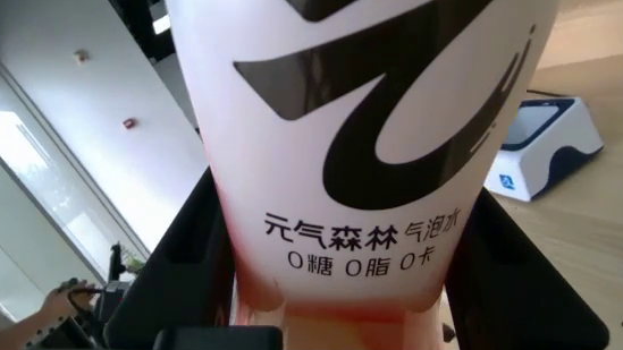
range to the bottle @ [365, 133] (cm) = 5.8
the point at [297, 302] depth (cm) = 8.4
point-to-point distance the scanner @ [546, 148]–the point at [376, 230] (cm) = 39.2
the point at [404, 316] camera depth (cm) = 8.8
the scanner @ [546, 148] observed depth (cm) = 38.3
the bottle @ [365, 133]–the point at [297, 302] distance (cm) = 4.6
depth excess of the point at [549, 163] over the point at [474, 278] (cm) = 30.8
